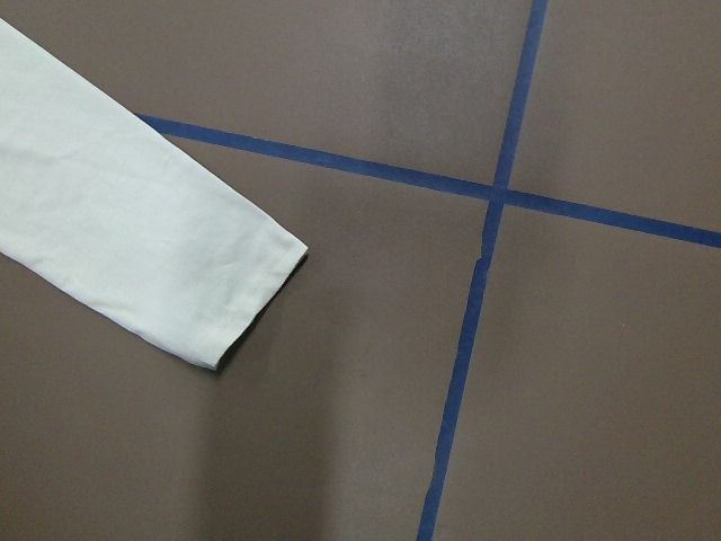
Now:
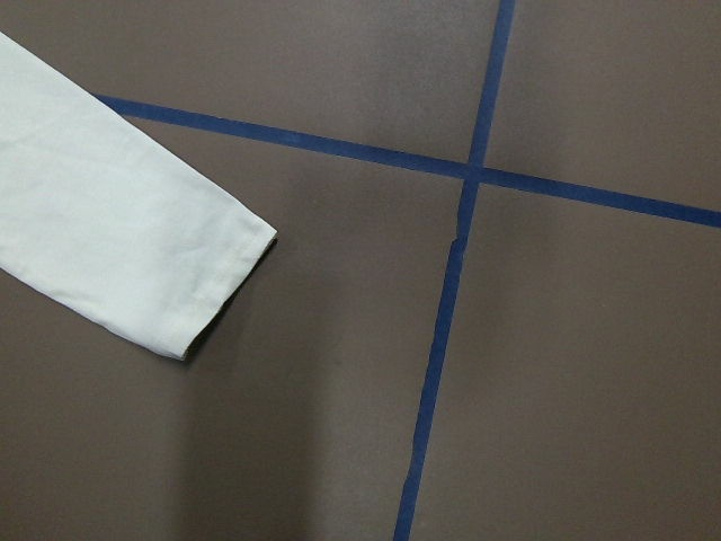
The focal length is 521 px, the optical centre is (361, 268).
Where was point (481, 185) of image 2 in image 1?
[506, 206]
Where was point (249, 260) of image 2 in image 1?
[280, 275]
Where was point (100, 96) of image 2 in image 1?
[143, 116]
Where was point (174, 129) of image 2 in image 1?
[211, 148]
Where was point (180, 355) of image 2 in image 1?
[213, 365]
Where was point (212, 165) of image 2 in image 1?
[247, 182]
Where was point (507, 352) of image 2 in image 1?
[528, 368]
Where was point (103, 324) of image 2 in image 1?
[138, 333]
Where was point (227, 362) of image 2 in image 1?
[256, 372]
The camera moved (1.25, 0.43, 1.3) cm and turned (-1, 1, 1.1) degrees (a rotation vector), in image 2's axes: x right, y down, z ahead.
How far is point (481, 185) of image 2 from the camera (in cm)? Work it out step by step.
Match in image 1: (506, 206)
Lens distortion: small
Without the rotation = (506, 206) rotated by (1, -1, -1.1) degrees = (495, 194)
Shift in x = 495 - 481 = 14 px
Pixels from centre = 495 - 361 = 134 px
Depth = (focal length · move right - pixels from centre · move ahead) / shift = (521 · 1.25 - 134 · 1.3) / 14 = (651.25 - 174.2) / 14 = 477.05 / 14 = 34.1 cm
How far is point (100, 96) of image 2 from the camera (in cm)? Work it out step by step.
Match in image 1: (143, 116)
Lens distortion: small
Without the rotation = (143, 116) rotated by (1, -1, -1.1) degrees = (128, 109)
Shift in x = 128 - 100 = 28 px
Pixels from centre = 128 - 361 = -233 px
Depth = (focal length · move right - pixels from centre · move ahead) / shift = (521 · 1.25 - (-233) · 1.3) / 28 = (651.25 - (-302.9)) / 28 = 954.15 / 28 = 34.1 cm
